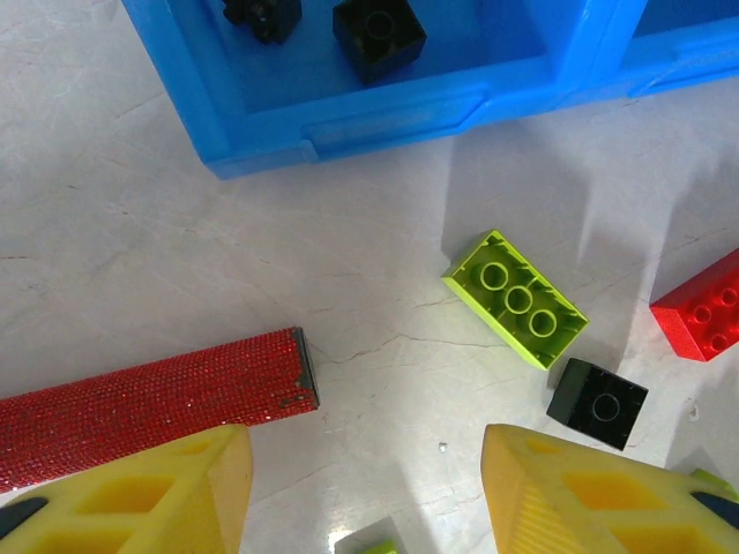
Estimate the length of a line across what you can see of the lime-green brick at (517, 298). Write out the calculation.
Real size ~ 3.5 cm
Opposite edges: (490, 326), (541, 275)
Size in the image = sqrt((541 - 490)**2 + (326 - 275)**2) = 72 px
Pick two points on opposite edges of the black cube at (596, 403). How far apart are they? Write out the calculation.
Real size ~ 3.1 cm
Opposite edges: (583, 433), (610, 372)
Size in the image = sqrt((610 - 583)**2 + (433 - 372)**2) = 67 px
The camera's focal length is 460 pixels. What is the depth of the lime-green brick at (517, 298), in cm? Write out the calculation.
Distance = focal length * real size / size in the image = 460 * 3.5 / 72 = 22.4 cm
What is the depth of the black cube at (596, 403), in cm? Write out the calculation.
Distance = focal length * real size / size in the image = 460 * 3.1 / 67 = 21.3 cm
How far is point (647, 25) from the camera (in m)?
0.236
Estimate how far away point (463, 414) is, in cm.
22.9
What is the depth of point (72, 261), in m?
0.216
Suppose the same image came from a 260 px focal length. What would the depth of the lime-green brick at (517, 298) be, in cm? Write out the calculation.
Distance = focal length * real size / size in the image = 260 * 3.5 / 72 = 12.6 cm
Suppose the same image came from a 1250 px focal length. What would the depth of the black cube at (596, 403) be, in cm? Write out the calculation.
Distance = focal length * real size / size in the image = 1250 * 3.1 / 67 = 57.8 cm
